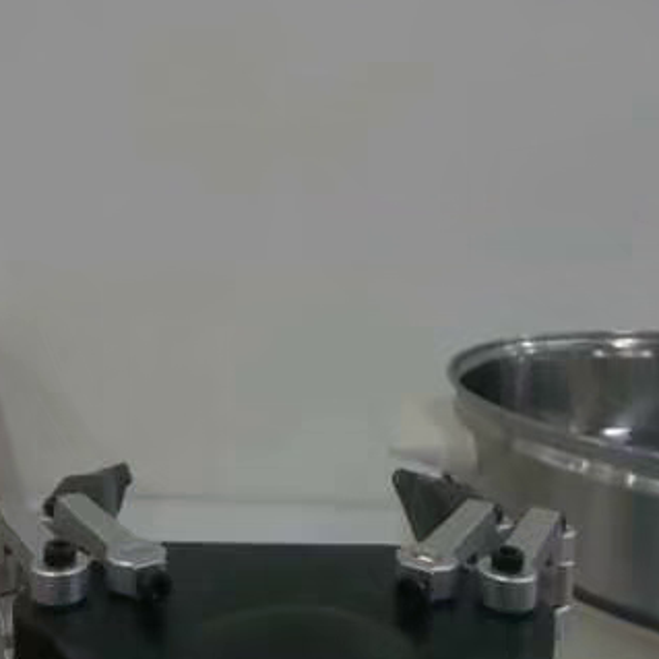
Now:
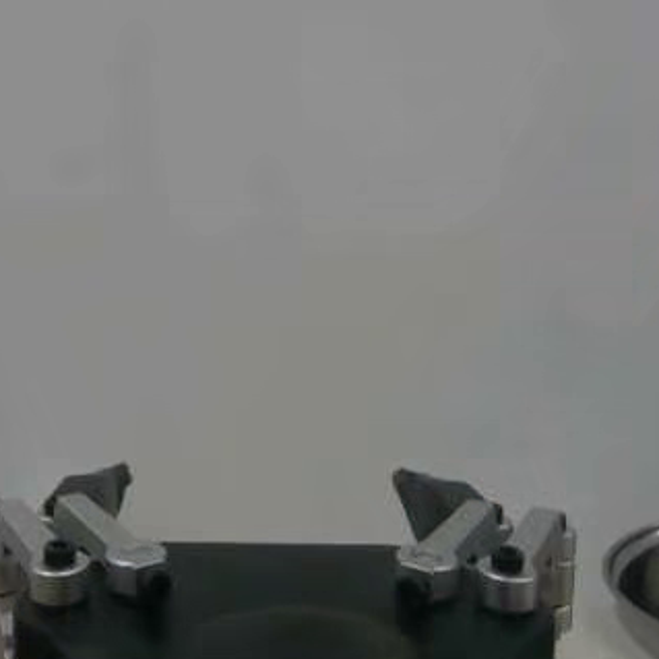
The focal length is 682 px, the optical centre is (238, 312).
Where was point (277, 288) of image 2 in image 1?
[205, 85]
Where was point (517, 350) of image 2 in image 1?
[428, 179]
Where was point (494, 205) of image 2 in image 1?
[435, 27]
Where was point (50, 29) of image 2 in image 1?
out of view
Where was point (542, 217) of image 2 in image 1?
[478, 47]
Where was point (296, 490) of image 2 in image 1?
[198, 290]
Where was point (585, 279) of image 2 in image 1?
[506, 117]
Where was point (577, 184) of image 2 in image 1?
[519, 17]
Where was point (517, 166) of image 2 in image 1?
out of view
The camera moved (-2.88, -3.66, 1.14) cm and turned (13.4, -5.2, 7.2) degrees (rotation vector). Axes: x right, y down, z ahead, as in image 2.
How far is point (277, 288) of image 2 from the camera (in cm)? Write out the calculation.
Match in image 1: (205, 85)
Lens distortion: small
With the camera's turn undone = (205, 85) rotated by (-13.4, 5.2, -7.2) degrees = (250, 254)
Parallax in y = 254 − 288 = -34 px
Pixels from centre = 254 − 312 = -58 px
Depth = (focal length × move down − pixels from centre × move ahead) ÷ parallax = (682 × (-3.66) − (-58) × 1.14) ÷ (-34) = (-2496.12 − (-66.12)) ÷ (-34) = -2430 ÷ (-34) = 71.5 cm
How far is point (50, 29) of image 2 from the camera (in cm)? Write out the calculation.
Match in image 1: out of view, so can't triangulate
Depth by eye ≈ 80.2 cm
